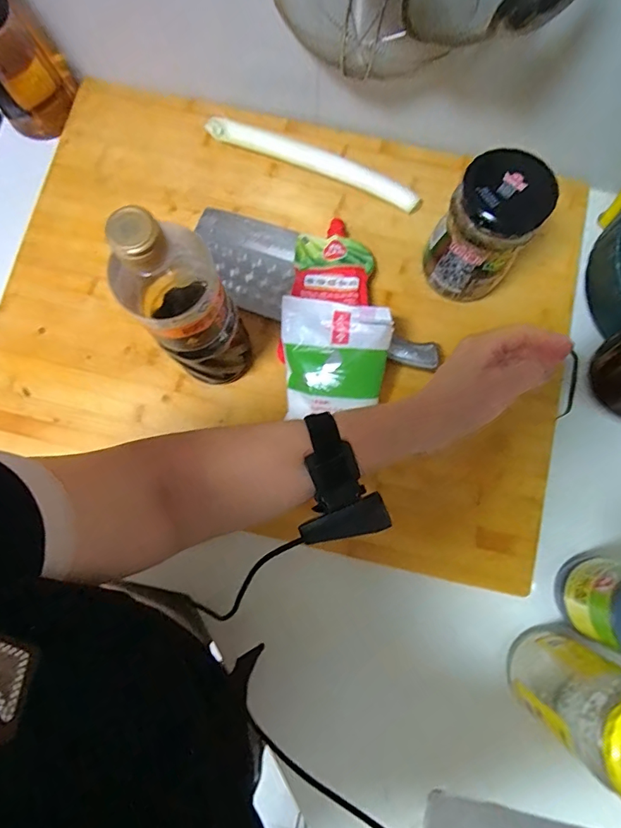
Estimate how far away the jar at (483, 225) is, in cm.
48.3
